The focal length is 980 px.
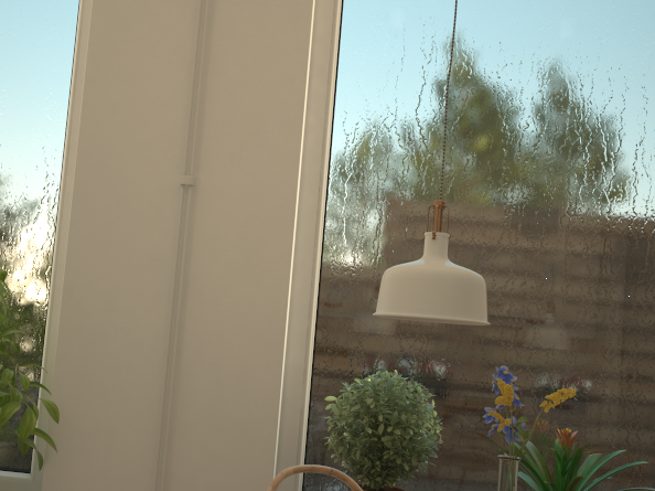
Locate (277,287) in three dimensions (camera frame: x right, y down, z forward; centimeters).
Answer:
(-17, 14, 329)

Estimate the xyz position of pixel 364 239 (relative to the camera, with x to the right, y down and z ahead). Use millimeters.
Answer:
(129, -19, 3475)

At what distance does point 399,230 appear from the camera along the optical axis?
3476mm

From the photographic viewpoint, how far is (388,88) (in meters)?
3.53

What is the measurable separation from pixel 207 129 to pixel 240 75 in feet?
0.72

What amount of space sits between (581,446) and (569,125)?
1129 mm

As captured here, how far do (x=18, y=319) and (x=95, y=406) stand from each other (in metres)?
0.48

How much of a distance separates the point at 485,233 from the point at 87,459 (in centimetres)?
157

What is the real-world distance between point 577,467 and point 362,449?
669mm

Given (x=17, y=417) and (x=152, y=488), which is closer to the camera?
(x=152, y=488)

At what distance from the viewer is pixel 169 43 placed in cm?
337

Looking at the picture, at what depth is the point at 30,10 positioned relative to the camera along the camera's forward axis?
11.7 feet

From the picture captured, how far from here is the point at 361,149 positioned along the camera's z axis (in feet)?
11.5

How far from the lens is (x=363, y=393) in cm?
312

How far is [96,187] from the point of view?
3324 mm

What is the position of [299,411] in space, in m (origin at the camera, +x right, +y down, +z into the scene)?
(-0.10, 0.57, 3.38)

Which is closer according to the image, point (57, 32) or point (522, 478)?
point (522, 478)

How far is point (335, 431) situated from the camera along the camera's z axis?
327cm

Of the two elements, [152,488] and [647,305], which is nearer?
[152,488]

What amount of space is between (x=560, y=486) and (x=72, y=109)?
6.98ft

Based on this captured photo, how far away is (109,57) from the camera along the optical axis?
11.1 ft
